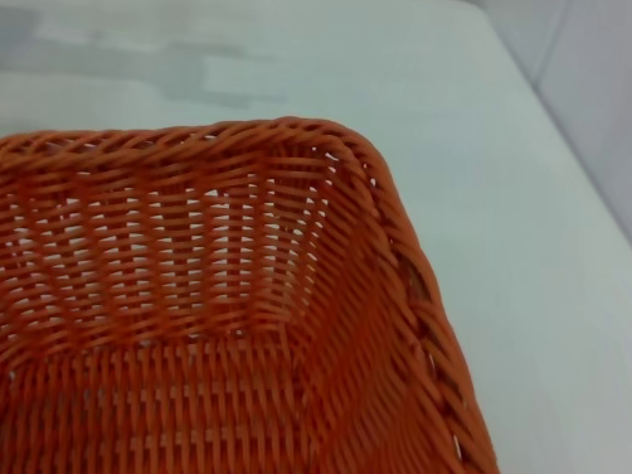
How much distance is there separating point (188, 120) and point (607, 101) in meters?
0.29

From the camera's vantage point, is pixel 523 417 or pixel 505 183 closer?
pixel 523 417

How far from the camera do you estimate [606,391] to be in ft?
1.31

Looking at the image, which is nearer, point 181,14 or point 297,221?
point 297,221

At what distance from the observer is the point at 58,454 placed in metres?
0.31

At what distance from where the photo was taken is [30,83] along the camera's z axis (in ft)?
1.78

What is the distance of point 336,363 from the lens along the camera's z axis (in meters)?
0.33

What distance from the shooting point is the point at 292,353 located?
1.194 ft

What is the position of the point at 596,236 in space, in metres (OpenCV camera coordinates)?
(0.184, 0.000, 0.510)

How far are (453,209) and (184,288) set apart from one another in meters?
0.22

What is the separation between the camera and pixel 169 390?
340 millimetres

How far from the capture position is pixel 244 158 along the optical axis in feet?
1.04

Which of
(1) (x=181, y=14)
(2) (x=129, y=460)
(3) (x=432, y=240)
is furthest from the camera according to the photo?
(1) (x=181, y=14)

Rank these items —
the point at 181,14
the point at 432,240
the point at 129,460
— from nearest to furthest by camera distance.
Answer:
1. the point at 129,460
2. the point at 432,240
3. the point at 181,14

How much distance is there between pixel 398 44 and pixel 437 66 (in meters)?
0.04

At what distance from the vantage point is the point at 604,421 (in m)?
0.38

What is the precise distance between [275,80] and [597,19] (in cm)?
24.1

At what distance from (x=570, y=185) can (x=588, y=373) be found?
0.612ft

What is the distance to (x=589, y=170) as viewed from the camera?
0.56 m

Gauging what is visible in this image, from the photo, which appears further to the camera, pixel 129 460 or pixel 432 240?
pixel 432 240

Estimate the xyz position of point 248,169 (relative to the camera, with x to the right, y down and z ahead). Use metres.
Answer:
(-0.028, -0.028, 0.321)

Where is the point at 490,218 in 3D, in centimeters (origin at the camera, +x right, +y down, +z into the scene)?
(11.5, -1.2, 50.7)

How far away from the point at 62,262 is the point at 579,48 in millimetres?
429
